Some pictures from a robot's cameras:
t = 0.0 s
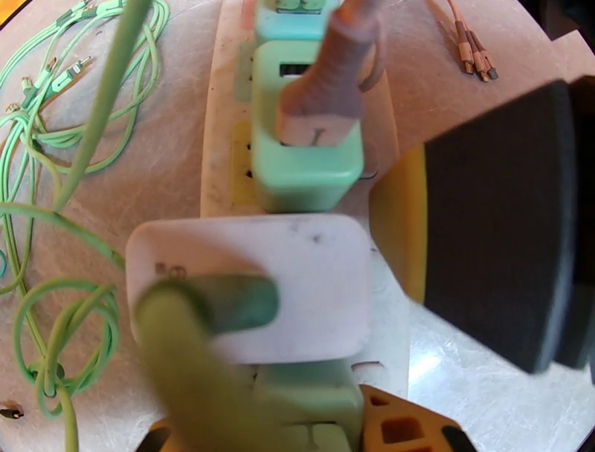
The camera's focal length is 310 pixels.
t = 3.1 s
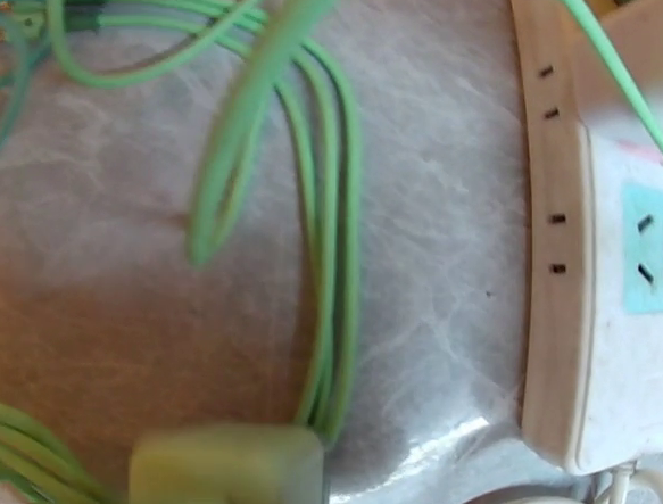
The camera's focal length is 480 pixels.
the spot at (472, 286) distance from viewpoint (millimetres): 128
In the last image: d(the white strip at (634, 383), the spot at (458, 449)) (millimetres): 55
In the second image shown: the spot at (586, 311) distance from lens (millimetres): 104
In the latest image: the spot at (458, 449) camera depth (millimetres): 126
